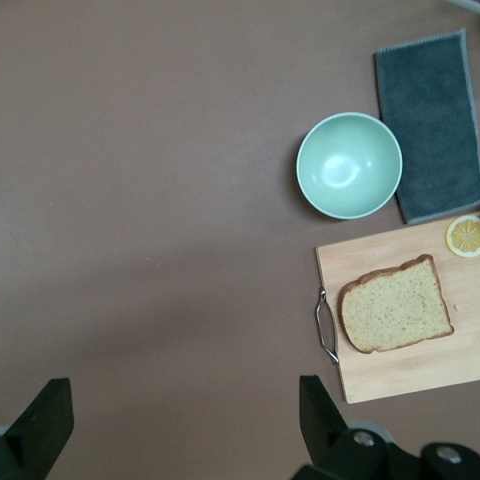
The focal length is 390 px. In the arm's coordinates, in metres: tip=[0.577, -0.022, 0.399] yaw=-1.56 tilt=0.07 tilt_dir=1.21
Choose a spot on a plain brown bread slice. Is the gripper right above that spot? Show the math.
Plain brown bread slice: at (393, 309)
Where the gripper would land: (220, 257)
Error right in the image ≈ 0.237 m
Error up in the image ≈ -0.070 m
Image right, in the arm's axes = (cos(yaw), sin(yaw)) = (cos(-1.56), sin(-1.56)) = (0.011, -1.000)
Image up, in the arm's axes = (-sin(yaw), cos(yaw)) = (1.000, 0.011)
Move = error right × image right + error up × image up = 0.237 × (0.011, -1.000) + (-0.070) × (1.000, 0.011) = (-0.067, -0.238) m
Goal = tip + move = (0.577, -0.022) + (-0.067, -0.238) = (0.510, -0.260) m
Length of the move = √((-0.067)² + (-0.238)²) = 0.247 m
Lined up (within 0.02 m)? 0.247 ≥ 0.02, so no
